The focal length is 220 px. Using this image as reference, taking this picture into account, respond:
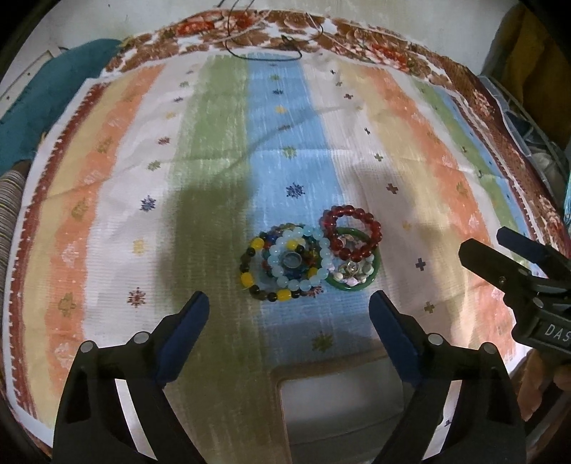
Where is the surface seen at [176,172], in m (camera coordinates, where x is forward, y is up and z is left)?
(0.250, 0.082, 0.147)

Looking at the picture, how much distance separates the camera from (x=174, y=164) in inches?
10.04

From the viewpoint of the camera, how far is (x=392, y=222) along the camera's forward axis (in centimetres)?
26.0

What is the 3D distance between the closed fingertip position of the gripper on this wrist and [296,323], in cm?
8.8

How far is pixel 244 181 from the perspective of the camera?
0.847ft

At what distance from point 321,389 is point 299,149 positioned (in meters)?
0.292

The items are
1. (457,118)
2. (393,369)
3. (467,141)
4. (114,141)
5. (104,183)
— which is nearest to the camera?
(393,369)

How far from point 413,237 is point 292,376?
221 mm

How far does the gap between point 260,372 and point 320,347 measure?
64 millimetres

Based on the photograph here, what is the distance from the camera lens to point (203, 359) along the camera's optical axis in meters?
0.170

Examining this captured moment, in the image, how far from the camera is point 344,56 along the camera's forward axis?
478 mm

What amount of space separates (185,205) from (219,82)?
0.289 meters

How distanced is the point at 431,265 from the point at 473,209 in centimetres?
20.0

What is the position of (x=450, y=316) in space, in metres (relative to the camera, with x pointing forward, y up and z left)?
(0.215, -0.105, -0.210)

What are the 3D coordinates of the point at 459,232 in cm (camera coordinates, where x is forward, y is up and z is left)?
(27.8, 0.5, -27.7)

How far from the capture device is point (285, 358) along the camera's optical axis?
187mm

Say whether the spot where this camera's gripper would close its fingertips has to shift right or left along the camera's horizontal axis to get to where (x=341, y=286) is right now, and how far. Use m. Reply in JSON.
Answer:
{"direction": "right", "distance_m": 0.055}

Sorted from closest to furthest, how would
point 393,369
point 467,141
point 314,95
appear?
point 393,369 < point 314,95 < point 467,141

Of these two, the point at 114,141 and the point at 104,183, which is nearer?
the point at 104,183

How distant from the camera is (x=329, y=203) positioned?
260 mm

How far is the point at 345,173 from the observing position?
0.281 metres

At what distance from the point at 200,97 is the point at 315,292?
375 mm

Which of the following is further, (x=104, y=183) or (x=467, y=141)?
(x=467, y=141)

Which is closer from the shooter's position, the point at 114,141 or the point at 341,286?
the point at 341,286

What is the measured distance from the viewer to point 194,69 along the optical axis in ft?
1.183

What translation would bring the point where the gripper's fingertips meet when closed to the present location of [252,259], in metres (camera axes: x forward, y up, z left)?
(0.089, 0.010, 0.037)

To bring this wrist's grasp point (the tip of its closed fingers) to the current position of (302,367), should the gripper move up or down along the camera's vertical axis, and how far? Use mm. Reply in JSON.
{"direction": "down", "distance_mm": 93}
